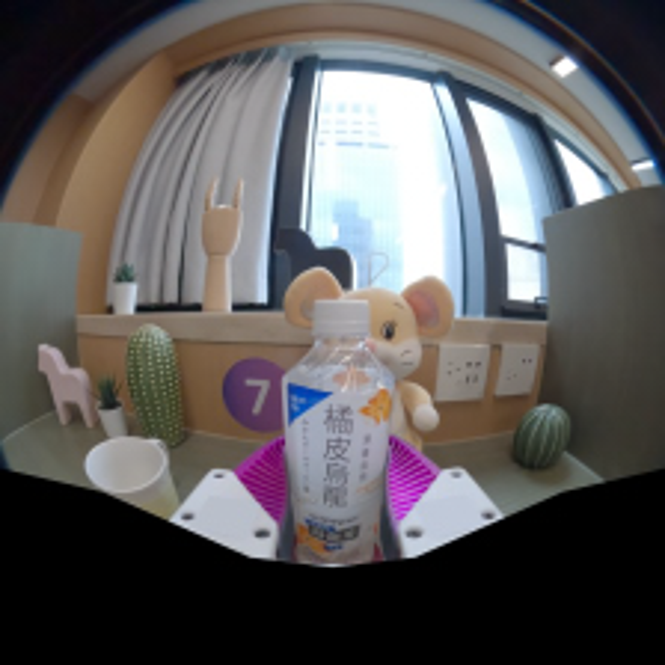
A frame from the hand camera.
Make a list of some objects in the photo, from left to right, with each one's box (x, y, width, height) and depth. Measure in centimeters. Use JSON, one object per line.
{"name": "white curtain", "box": [110, 50, 181, 253], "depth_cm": 62.6}
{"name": "small potted plant", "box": [113, 264, 24, 51], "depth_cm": 37.2}
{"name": "tall green cactus", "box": [125, 324, 59, 121], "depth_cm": 28.1}
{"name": "wooden hand model", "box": [202, 178, 41, 134], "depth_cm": 43.6}
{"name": "mouse plush toy", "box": [285, 267, 169, 184], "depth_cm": 27.6}
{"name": "white wall socket", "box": [436, 344, 54, 57], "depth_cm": 35.5}
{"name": "white wall socket", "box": [496, 344, 44, 51], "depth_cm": 35.1}

